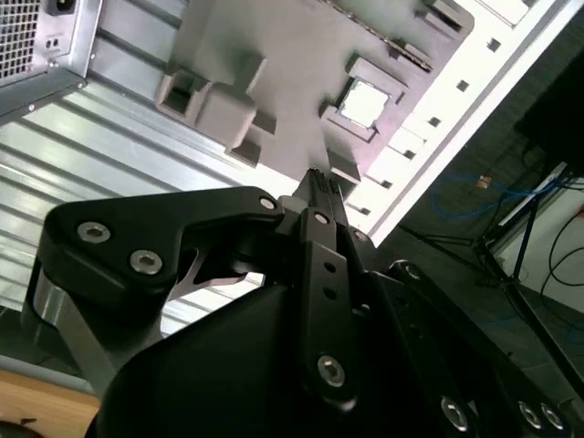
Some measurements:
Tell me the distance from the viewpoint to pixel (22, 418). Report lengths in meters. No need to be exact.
about 0.88 m
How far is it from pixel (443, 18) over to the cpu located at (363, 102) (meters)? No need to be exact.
about 0.09 m
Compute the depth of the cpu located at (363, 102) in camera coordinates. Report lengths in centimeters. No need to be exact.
about 33 cm
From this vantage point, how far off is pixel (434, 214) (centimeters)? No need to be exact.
about 142 cm
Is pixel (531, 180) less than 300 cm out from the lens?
yes
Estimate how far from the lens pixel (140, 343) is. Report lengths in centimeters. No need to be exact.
about 7 cm
